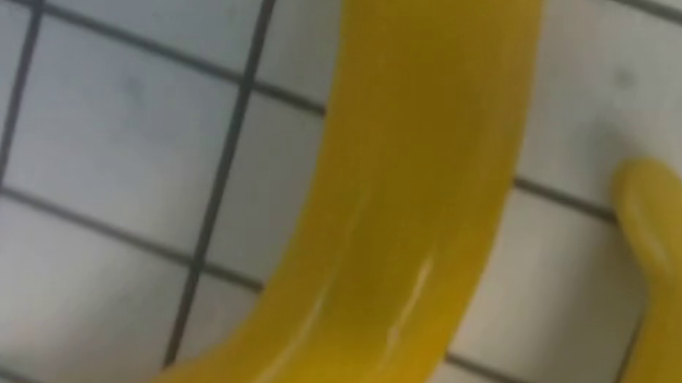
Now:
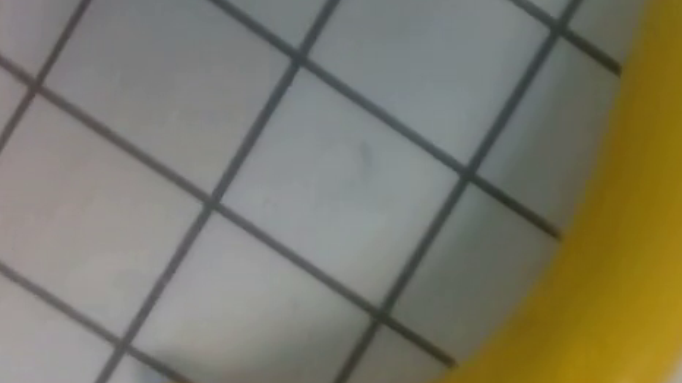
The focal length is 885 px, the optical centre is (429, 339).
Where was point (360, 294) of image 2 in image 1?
[171, 245]
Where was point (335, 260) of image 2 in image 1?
[135, 215]
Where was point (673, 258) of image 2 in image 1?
[448, 122]
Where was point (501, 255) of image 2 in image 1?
[305, 164]
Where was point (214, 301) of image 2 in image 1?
[27, 290]
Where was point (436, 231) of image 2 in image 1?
[229, 156]
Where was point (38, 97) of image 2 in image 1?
out of view
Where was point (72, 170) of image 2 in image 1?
out of view
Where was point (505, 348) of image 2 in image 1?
[293, 272]
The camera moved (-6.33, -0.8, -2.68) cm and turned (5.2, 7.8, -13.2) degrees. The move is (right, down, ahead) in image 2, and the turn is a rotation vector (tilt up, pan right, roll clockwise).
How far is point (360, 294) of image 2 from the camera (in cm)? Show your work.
Same point in image 1: (171, 245)
Lens distortion: small
Corrected for the turn = (171, 245) rotated by (-5.2, -7.8, 13.2) degrees = (59, 250)
Shift in x = 59 - 360 = -301 px
Pixels from centre = 59 - 429 = -370 px
Depth = (focal length * move right - pixels from centre * move ahead) / shift = (885 * (-6.33) - (-370) * (-2.68)) / (-301) = (-5602.05 - 991.6) / (-301) = -6593.65 / (-301) = 21.9 cm
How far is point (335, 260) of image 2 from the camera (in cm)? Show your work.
Same point in image 1: (135, 215)
Lens distortion: small
Corrected for the turn = (135, 215) rotated by (-5.2, -7.8, 13.2) degrees = (29, 210)
Shift in x = 29 - 335 = -306 px
Pixels from centre = 29 - 429 = -400 px
Depth = (focal length * move right - pixels from centre * move ahead) / shift = (885 * (-6.33) - (-400) * (-2.68)) / (-306) = (-5602.05 - 1072) / (-306) = -6674.05 / (-306) = 21.8 cm
